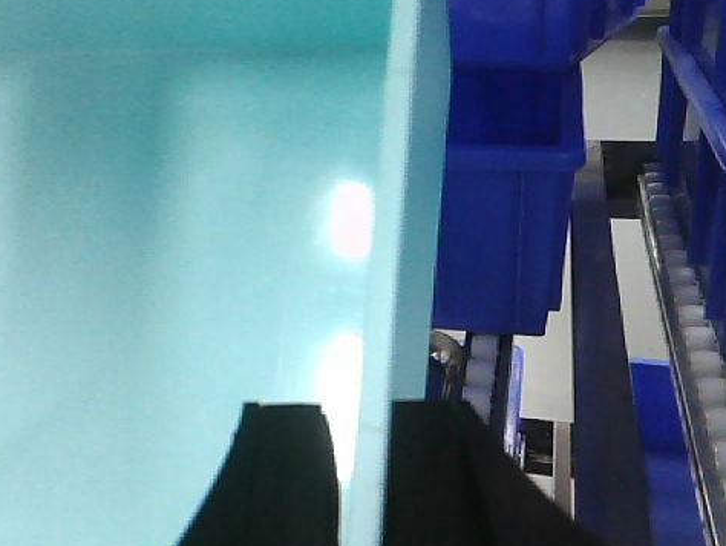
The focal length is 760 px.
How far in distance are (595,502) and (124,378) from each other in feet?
1.10

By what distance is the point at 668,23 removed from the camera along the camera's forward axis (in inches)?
28.80

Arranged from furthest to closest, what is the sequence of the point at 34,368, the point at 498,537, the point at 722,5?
the point at 722,5, the point at 34,368, the point at 498,537

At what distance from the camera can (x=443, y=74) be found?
9.31 inches

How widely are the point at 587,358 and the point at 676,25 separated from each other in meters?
0.33

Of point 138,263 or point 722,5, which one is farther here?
point 722,5

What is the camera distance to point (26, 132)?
23.9cm

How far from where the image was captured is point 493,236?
619 millimetres

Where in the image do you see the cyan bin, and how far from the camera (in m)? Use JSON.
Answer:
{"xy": [92, 256], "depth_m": 0.231}

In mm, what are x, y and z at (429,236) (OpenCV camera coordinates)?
(17, -9, 195)

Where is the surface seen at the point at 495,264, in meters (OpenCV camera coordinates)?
(0.110, -0.007, 0.634)

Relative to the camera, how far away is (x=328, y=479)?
10.2 cm

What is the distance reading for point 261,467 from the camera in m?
0.10

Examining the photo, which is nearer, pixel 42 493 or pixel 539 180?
pixel 42 493

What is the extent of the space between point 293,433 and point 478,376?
56.6 cm

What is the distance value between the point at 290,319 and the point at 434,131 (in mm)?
73

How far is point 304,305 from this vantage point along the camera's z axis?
238mm

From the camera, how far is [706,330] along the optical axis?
0.66m
